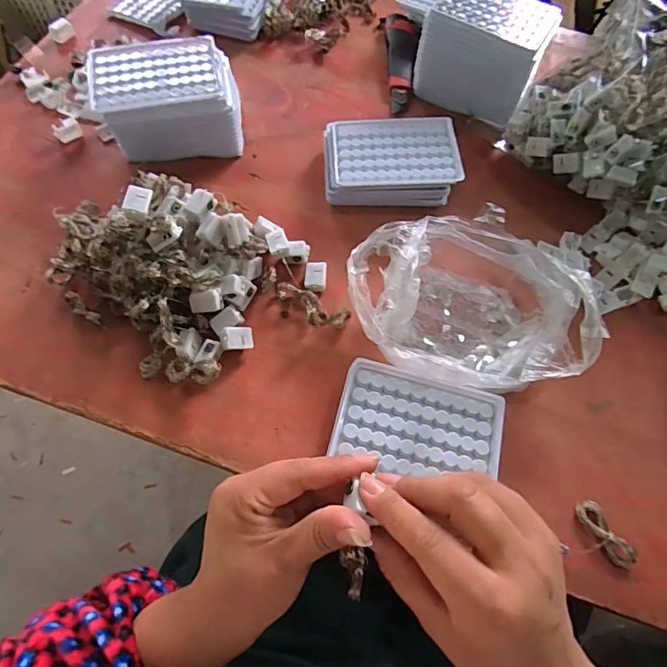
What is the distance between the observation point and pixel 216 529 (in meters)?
0.25

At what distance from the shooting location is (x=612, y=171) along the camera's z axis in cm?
46.4

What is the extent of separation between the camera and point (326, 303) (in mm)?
449

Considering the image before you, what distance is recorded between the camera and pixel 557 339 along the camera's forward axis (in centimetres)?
40.1

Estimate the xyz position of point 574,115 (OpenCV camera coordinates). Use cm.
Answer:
(24.0, -21.7, 46.4)

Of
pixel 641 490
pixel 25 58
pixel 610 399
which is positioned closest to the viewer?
pixel 641 490

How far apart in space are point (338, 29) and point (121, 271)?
468 millimetres

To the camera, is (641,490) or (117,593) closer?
(117,593)

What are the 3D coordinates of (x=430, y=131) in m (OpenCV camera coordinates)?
(0.105, -0.218, 0.503)

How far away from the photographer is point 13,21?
107.7cm

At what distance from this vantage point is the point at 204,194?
0.42m

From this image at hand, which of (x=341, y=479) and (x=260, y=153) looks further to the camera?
(x=260, y=153)

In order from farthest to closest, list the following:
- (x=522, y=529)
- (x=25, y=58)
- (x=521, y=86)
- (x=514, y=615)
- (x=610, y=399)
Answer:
(x=25, y=58), (x=521, y=86), (x=610, y=399), (x=522, y=529), (x=514, y=615)

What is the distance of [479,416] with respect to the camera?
0.39 m

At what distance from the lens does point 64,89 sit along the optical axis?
54.3 centimetres

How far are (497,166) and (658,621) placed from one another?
1.509 feet

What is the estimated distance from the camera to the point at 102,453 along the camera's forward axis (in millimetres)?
879

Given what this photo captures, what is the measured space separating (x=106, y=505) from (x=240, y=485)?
739 millimetres

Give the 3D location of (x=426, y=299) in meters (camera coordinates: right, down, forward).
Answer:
(0.091, -0.033, 0.455)

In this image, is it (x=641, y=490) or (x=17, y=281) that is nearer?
(x=641, y=490)

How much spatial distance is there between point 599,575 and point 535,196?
0.38m

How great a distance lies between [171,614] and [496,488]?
19.0cm

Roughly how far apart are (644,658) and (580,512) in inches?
18.46
